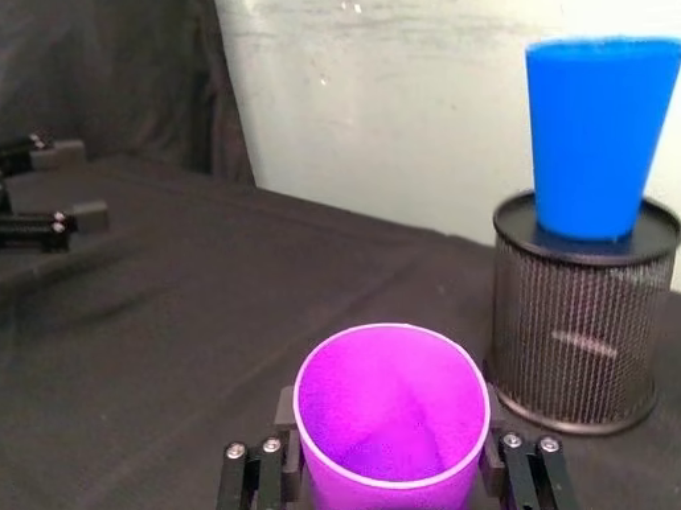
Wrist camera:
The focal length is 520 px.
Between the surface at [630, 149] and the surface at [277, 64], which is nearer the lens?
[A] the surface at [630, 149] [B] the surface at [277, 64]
A
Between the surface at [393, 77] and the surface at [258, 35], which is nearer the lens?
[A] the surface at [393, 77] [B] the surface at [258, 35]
A
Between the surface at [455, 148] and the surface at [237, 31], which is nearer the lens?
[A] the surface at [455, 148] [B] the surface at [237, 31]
A
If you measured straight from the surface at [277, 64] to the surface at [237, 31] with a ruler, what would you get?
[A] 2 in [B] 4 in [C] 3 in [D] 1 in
B
